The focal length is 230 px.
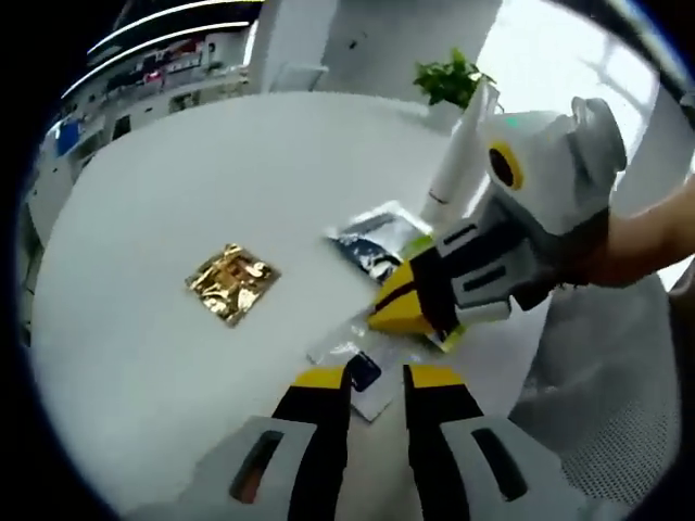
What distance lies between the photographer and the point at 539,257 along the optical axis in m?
0.102

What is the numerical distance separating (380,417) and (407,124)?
824mm

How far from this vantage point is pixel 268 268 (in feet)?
0.602

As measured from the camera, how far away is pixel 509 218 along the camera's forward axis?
0.131 meters

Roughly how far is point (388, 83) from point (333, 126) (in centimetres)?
237.2

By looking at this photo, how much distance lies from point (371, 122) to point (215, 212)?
1.809ft

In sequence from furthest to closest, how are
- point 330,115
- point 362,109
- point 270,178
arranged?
point 362,109
point 330,115
point 270,178

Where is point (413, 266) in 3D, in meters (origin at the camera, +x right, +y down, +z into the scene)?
(0.031, 0.000, 0.164)

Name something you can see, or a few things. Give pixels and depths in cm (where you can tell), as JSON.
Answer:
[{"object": "gold foil sachet", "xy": [231, 282], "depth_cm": 16.5}, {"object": "white tube", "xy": [462, 152], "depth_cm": 21.3}, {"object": "white round table", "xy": [152, 195]}, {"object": "potted plant", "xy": [451, 76], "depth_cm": 64.2}, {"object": "blue label", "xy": [364, 375], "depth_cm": 14.6}, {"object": "mesh chair", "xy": [608, 413]}]

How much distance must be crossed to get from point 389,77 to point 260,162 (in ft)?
8.656

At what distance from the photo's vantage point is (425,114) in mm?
1013

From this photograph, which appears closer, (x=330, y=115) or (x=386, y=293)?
(x=386, y=293)

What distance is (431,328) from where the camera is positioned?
0.470 feet

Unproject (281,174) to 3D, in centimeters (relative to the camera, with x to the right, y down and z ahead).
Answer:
(-12.2, -12.8, 28.4)

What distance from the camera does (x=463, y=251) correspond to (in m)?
0.147

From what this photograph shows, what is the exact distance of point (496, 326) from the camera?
20.0 cm

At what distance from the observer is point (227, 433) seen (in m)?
0.094

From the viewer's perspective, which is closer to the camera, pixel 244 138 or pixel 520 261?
pixel 520 261
